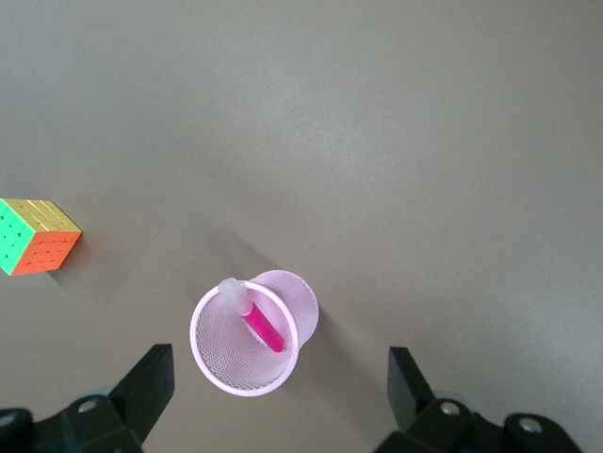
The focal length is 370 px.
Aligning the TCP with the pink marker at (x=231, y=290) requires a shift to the left.
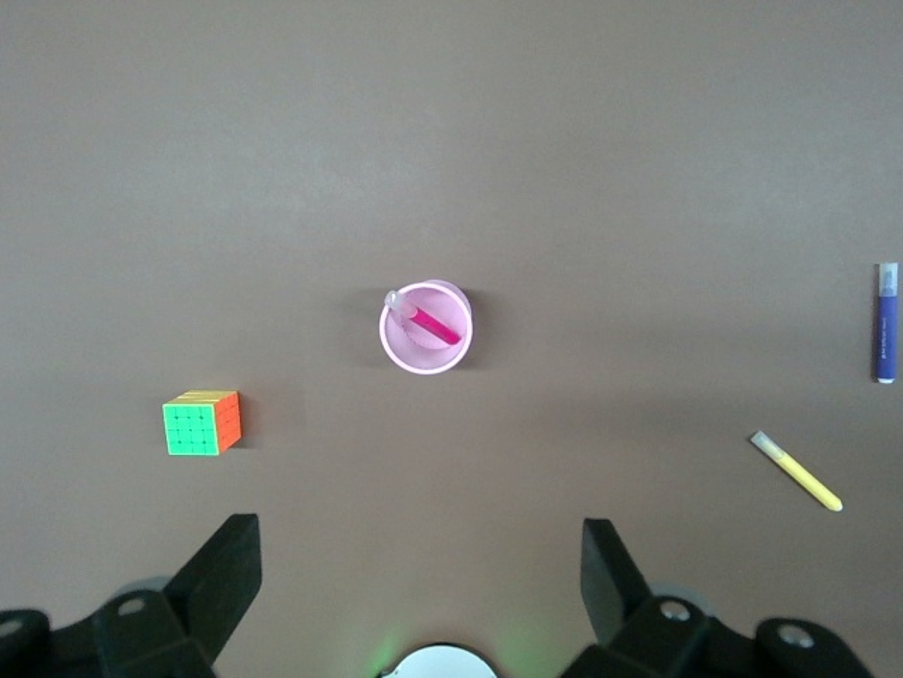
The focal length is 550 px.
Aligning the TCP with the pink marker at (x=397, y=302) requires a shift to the left.
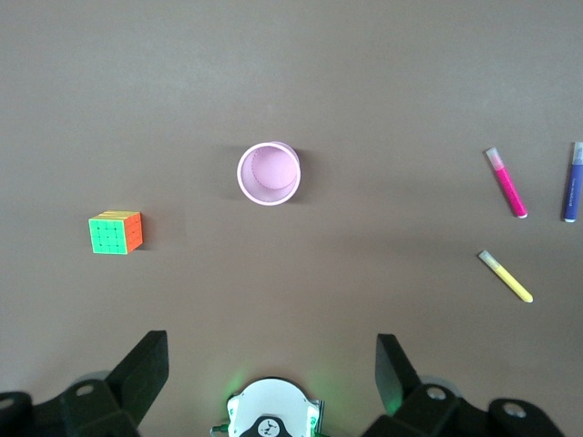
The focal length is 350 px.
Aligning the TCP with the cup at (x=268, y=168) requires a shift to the left.
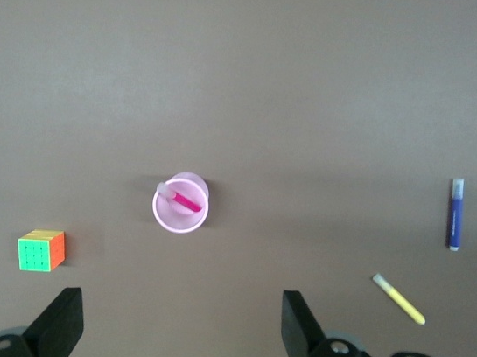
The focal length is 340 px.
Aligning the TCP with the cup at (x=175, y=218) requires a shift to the left.
